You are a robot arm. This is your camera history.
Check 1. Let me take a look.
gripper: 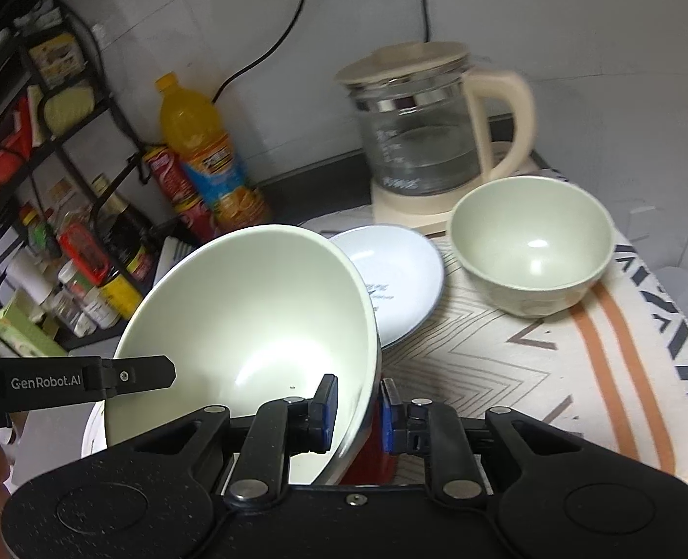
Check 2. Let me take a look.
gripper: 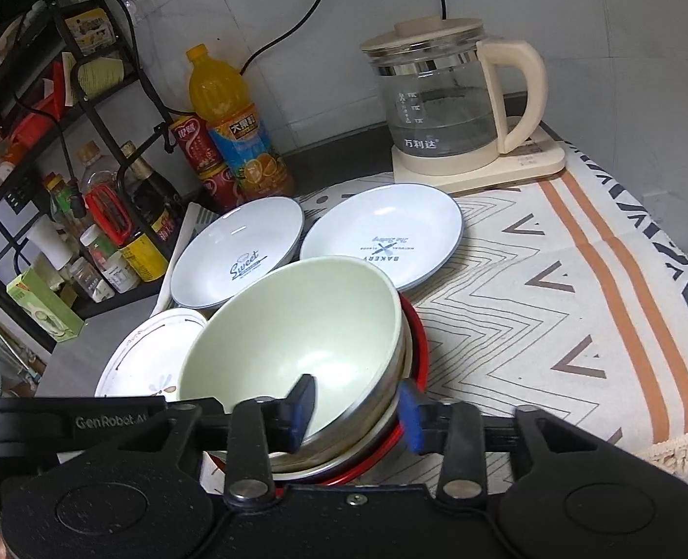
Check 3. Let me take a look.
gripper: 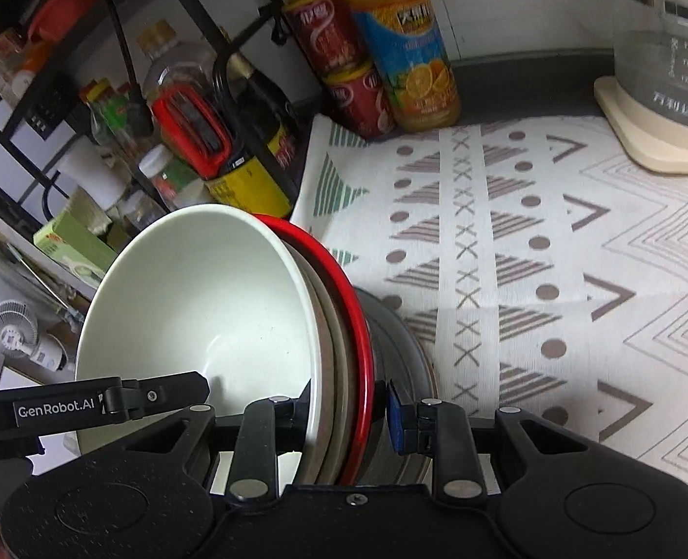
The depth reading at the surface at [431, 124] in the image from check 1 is 34.1cm.
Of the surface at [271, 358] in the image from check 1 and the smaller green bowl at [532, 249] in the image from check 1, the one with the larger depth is the smaller green bowl at [532, 249] in the image from check 1.
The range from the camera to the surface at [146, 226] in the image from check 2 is 44.8cm.
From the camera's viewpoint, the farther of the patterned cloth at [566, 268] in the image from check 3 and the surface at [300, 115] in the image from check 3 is the surface at [300, 115] in the image from check 3.
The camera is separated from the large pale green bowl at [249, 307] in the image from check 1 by 19.7cm.
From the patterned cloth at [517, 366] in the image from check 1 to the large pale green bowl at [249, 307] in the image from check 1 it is 22.5cm.
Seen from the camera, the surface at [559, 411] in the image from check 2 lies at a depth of 22.0cm.
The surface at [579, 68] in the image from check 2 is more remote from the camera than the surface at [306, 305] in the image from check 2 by 20.6cm.
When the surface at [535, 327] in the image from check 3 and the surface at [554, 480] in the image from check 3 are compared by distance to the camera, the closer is the surface at [554, 480] in the image from check 3.
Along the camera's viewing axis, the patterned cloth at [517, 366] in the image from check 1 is 28.0cm out.
